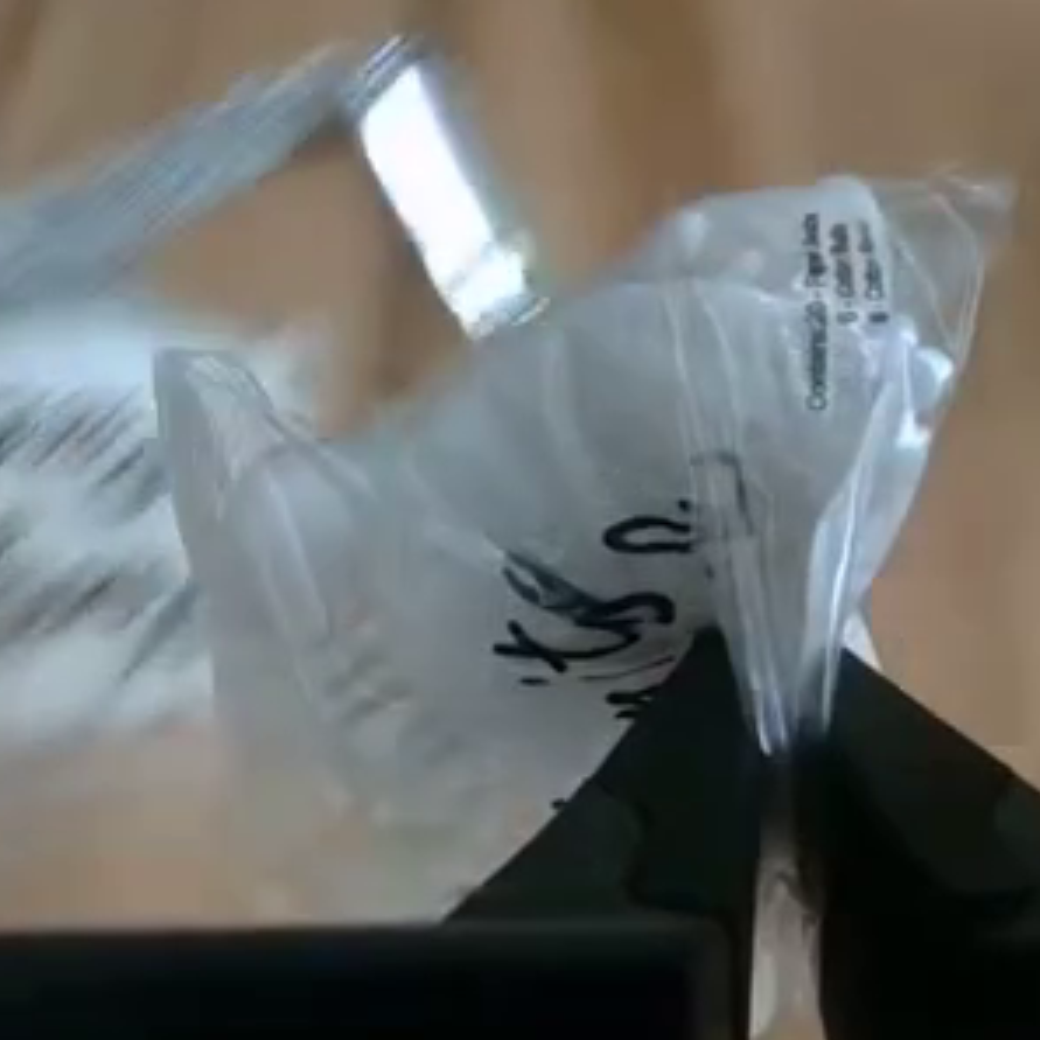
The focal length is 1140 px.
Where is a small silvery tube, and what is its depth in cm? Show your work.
Location: (425, 152)
Endpoints: (394, 210), (492, 163)
Span in the image = sqrt((492 - 394)^2 + (210 - 163)^2) = 109 px
Physical span: about 2.6 cm
Depth = focal length * physical span / span in the image = 1140 * 2.6 / 109 = 27.2 cm
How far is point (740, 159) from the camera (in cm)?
27.8
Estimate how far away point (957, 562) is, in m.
0.224
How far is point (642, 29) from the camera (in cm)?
30.0
